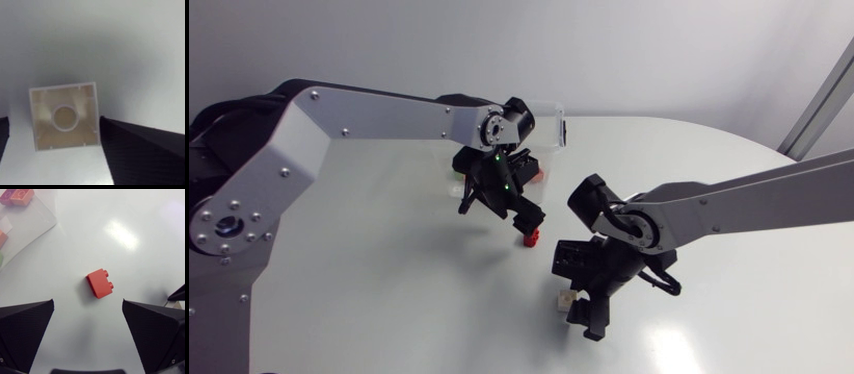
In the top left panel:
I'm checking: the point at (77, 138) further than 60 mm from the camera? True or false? True.
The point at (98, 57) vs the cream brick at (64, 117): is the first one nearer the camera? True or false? False.
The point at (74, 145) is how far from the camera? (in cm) 10 cm from the camera.
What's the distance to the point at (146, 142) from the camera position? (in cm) That's 7 cm.
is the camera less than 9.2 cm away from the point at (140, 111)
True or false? False.
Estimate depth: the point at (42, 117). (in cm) I'd estimate 10 cm.
